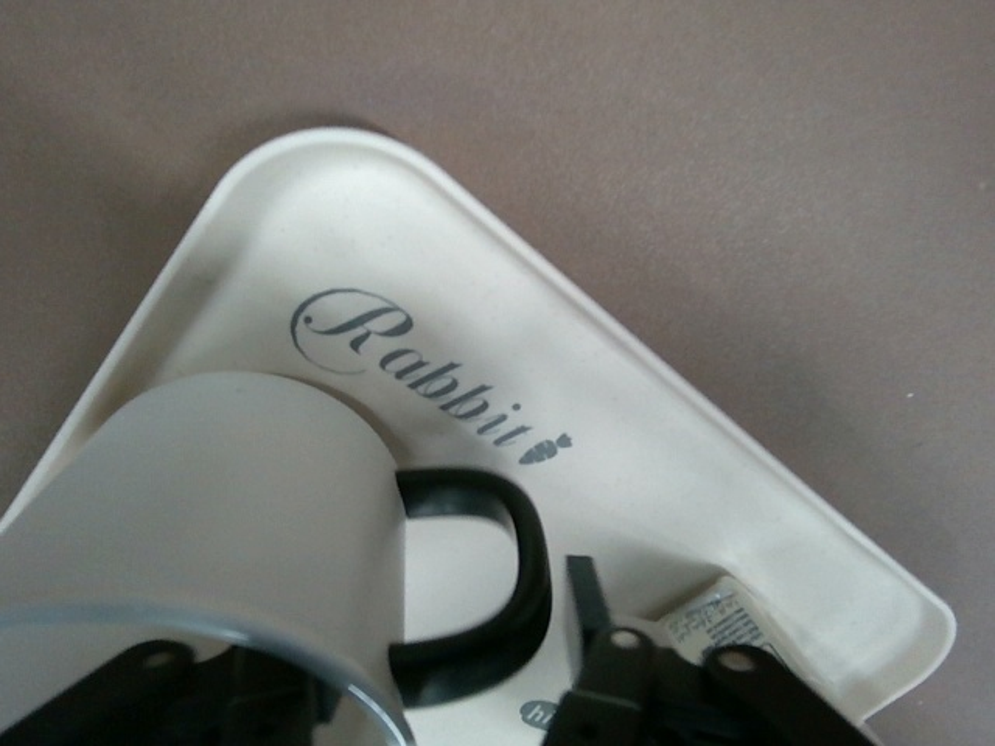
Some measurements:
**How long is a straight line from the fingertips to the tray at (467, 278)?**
approximately 8.9 centimeters

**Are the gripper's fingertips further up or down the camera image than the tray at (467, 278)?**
down

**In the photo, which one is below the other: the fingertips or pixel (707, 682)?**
pixel (707, 682)

